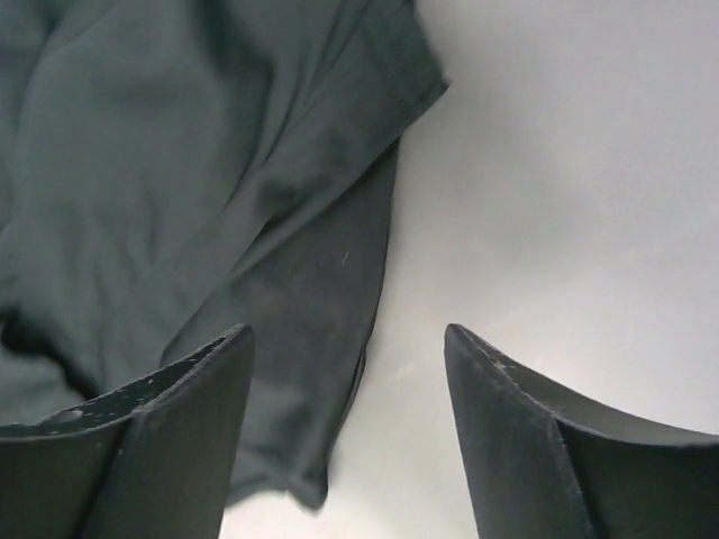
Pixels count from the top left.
the shirt at 203,168 camera distance - 188 millimeters
Distance (pixel 235,394, the shirt at 203,168) - 108 millimeters
pixel 469,441 range from camera - 117 millimeters
